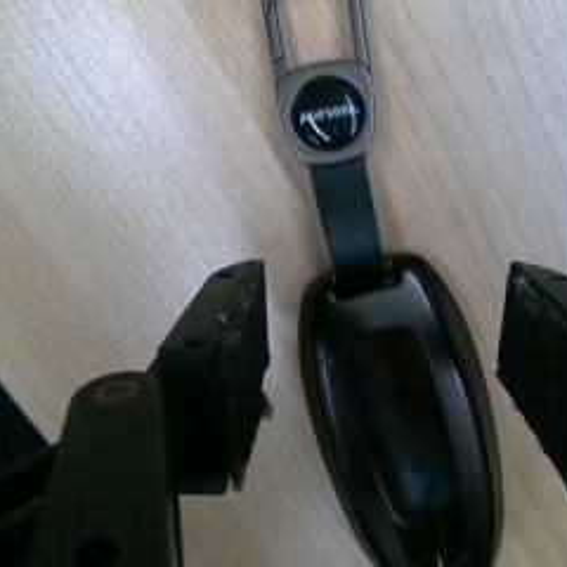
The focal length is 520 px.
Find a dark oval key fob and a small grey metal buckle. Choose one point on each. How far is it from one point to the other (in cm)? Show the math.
Dark oval key fob: pixel (395, 386), depth ≈ 11.6 cm
Small grey metal buckle: pixel (322, 88), depth ≈ 10.7 cm
Offset in the image plane ≈ 6.6 cm
Depth offset = 11.6 - 10.7 = 0.9 cm
Total distance = √(offset in the image plane² + depth offset²) = √(6.6² + 0.9²) = 6.7 cm
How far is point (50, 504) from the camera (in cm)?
5.1
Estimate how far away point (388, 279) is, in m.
0.116
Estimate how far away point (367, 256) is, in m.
0.114
